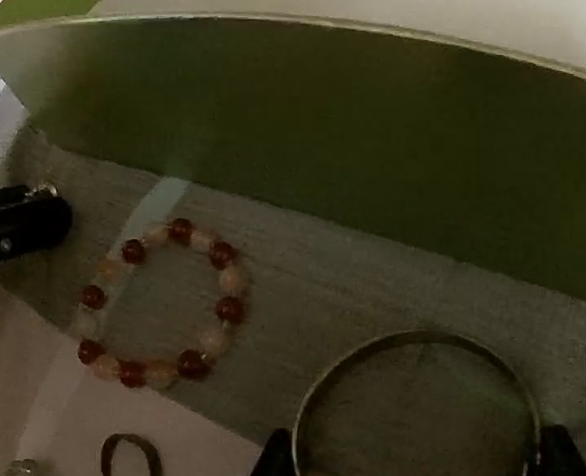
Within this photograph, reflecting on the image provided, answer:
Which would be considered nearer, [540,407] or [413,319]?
[540,407]

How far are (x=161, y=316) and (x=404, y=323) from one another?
7.1cm

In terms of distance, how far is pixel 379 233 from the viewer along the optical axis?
138 millimetres

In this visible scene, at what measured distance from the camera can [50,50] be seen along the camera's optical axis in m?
0.133

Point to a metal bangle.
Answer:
(419, 344)

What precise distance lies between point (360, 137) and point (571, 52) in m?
0.115

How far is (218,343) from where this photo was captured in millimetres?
135

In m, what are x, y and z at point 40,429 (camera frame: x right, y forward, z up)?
(-0.085, 0.139, -0.055)

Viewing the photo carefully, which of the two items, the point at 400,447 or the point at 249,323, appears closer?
the point at 400,447

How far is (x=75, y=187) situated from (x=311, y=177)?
4.37 inches

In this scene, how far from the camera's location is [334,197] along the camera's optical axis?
13.2 cm

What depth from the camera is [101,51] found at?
12.1 cm

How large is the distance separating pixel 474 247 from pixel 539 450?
0.171 feet

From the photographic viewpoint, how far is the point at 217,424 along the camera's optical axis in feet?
0.406

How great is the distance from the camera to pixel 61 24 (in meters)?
0.118

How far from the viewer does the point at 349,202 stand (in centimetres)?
13.0

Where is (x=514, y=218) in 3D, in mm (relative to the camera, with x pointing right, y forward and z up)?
(47, 100, 5)

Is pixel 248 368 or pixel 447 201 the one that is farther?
pixel 248 368
